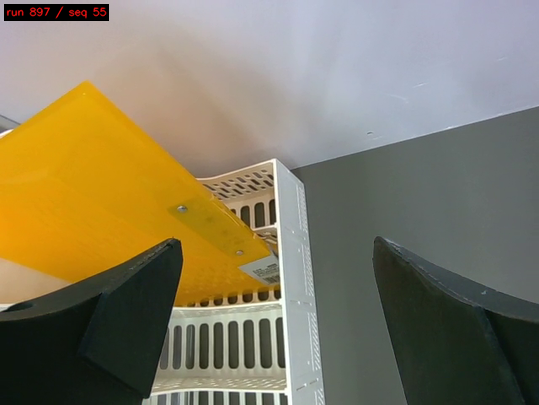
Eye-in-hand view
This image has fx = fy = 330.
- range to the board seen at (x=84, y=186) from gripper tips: 18 cm
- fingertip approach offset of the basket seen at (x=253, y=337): 6 cm
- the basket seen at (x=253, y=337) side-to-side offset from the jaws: left: 3 cm
